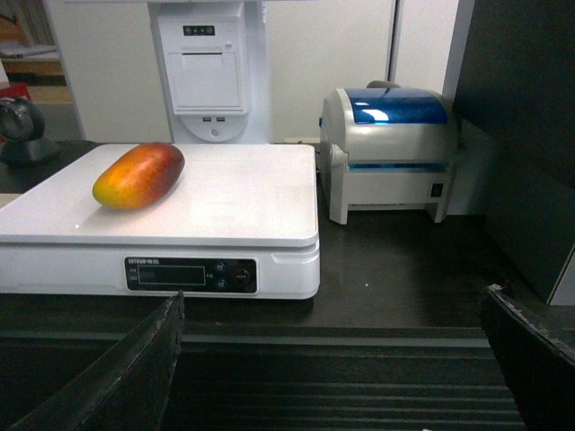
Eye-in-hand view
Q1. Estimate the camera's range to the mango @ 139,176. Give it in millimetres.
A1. approximately 372 millimetres

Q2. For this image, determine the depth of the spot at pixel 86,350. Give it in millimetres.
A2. approximately 373 millimetres

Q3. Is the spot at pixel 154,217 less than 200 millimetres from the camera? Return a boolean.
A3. false

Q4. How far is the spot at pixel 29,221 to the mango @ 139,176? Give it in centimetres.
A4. approximately 12.5 centimetres

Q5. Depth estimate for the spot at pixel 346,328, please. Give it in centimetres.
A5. approximately 37.0 centimetres

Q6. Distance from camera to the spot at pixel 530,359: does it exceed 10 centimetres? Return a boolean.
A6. false

